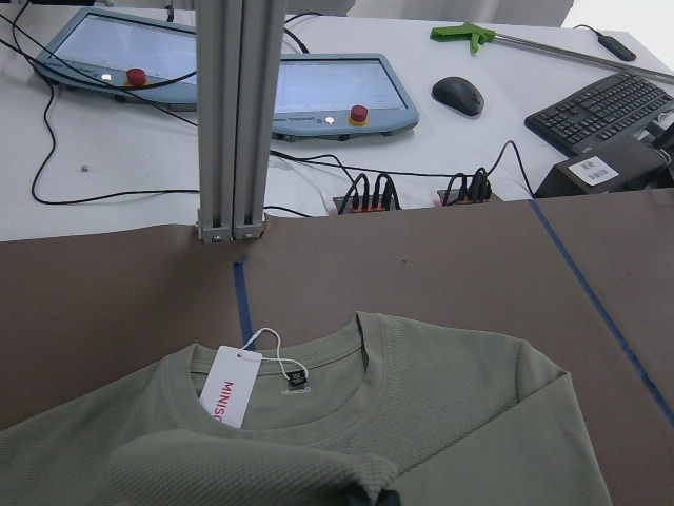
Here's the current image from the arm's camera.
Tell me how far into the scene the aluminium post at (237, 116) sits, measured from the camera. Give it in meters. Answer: 0.416
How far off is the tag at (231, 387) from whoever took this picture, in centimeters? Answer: 42.6
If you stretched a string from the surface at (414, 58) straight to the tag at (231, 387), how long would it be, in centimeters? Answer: 87.0
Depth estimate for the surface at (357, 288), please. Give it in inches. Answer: 20.6
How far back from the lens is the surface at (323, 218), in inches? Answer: 22.7
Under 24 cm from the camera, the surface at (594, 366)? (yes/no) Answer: No.
